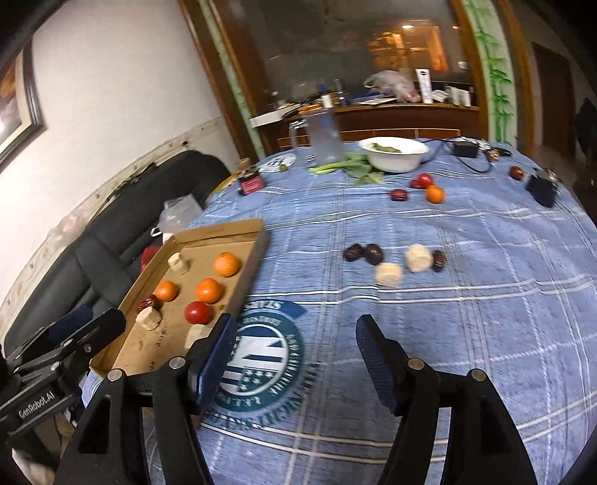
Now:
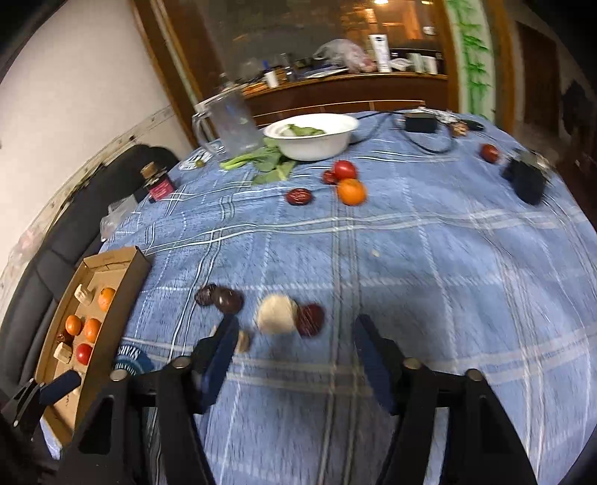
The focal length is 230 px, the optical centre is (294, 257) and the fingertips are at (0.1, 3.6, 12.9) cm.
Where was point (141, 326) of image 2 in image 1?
[278, 282]
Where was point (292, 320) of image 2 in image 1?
[430, 260]
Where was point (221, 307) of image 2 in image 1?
[373, 258]
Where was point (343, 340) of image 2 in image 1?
[458, 273]
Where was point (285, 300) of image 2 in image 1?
[424, 249]
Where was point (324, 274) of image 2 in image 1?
[434, 239]
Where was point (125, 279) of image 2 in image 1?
[256, 244]
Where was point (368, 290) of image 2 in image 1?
[464, 248]
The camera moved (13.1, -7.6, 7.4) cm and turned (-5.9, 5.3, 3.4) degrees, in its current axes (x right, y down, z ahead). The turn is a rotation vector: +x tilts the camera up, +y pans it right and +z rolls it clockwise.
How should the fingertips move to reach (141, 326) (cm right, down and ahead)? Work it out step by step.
In image 1: (278, 282)
Lens distortion: too large to triangulate
Depth ≈ 21.5 cm
Right of the camera ≈ -17.9 cm
Down from the camera ≈ 8.0 cm
Offset = (right, down, depth) - fingertips = (-17.9, 8.0, 21.5) - (0.1, 3.6, 12.9) = (-18.0, 4.4, 8.6) cm
Would closing now pinch that exact spot? no
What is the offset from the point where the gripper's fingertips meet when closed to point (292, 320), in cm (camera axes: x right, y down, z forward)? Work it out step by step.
In image 1: (430, 260)
Lens distortion: too large to triangulate
Depth ≈ 15.9 cm
Right of the camera ≈ -0.2 cm
Down from the camera ≈ 4.5 cm
Offset = (right, down, depth) - fingertips = (-0.2, 4.5, 15.9) - (0.1, 3.6, 12.9) = (-0.3, 0.9, 3.0) cm
Would closing now pinch that exact spot? no
